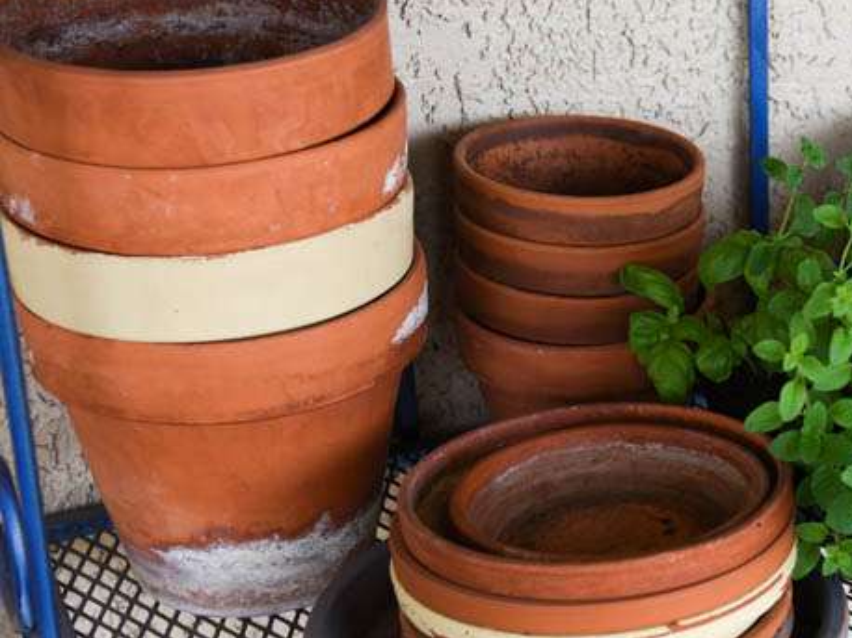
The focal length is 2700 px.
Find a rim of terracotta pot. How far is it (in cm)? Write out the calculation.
Position in the image: (235, 365)
Opposite edges: (45, 384), (421, 343)
Size in the image = sqrt((421 - 45)^2 + (384 - 343)^2) = 378 px
Actual size ≈ 19.6 cm
Distance from the camera = focal length * actual size / size in the image = 2700 * 19.6 / 378 = 140.0 cm
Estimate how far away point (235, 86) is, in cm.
131.6
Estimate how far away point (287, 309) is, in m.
1.389
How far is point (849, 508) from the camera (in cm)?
140.3
